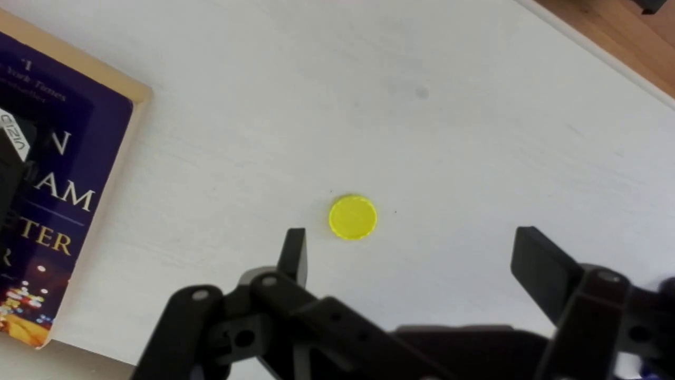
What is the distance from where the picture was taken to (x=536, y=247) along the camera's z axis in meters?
0.14

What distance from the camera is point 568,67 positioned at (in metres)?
0.22

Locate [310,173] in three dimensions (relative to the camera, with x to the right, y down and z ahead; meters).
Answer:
(-0.018, -0.011, 0.244)

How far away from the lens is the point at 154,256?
26.5cm

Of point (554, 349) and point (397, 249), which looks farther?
point (397, 249)

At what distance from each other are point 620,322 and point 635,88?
20.0cm

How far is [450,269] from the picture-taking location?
278 mm

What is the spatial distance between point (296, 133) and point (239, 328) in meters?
0.14

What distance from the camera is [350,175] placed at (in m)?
0.25

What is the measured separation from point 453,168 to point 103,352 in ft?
0.97

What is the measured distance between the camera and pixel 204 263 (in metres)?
0.27

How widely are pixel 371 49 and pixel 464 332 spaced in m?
0.17

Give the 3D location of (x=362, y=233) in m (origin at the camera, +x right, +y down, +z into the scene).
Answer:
(0.015, 0.027, 0.259)

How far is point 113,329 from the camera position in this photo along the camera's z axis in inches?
11.43

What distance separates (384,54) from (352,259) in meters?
0.14

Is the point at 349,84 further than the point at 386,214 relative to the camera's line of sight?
No

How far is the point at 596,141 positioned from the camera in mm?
242

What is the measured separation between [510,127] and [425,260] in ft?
0.34

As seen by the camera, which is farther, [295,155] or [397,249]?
[397,249]

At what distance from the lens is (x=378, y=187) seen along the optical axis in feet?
0.82

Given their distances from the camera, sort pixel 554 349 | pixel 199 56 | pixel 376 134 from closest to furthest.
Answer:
1. pixel 554 349
2. pixel 199 56
3. pixel 376 134

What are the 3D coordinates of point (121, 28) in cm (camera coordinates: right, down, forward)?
(-11.6, -8.7, 20.5)

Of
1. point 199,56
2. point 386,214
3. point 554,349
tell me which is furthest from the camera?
point 386,214
